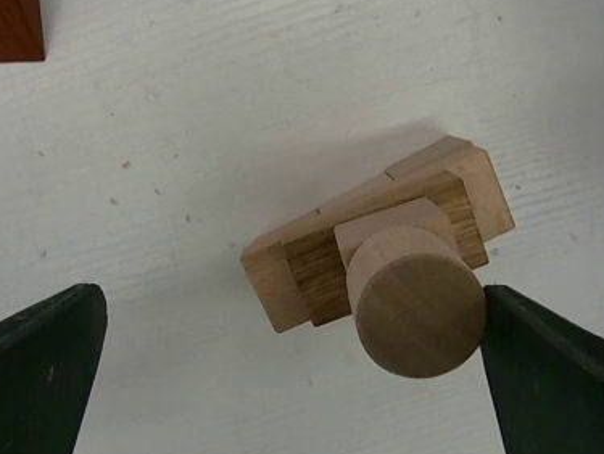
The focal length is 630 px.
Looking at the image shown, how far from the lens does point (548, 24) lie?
0.236 metres

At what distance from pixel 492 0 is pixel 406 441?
18.6cm

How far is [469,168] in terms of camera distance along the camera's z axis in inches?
7.97

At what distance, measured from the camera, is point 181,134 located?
24.5cm

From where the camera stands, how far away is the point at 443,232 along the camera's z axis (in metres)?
0.163

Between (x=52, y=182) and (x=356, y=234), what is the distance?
137 mm

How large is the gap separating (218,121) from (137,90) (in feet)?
0.107

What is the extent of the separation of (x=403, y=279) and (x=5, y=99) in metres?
0.184

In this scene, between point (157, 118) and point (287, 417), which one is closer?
point (157, 118)

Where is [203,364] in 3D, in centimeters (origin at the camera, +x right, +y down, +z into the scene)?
(-4.1, 5.8, 26.5)

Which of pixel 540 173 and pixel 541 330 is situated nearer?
pixel 541 330

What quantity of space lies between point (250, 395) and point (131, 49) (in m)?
0.148

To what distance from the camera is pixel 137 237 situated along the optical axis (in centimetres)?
25.4

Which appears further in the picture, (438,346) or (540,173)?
(540,173)

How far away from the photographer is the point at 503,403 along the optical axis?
13.1cm

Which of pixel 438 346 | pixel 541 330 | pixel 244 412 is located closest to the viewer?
pixel 541 330

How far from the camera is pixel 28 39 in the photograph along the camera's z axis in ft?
0.759

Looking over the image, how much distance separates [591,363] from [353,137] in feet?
0.536

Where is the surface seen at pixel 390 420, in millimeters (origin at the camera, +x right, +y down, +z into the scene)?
(39, 84, 271)

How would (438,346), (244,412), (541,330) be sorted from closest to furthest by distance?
(541,330), (438,346), (244,412)

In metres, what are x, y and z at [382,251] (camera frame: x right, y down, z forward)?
(0.019, 0.006, 0.144)

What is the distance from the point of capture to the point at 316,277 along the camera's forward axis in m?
0.197

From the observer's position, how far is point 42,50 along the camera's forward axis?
0.779 feet
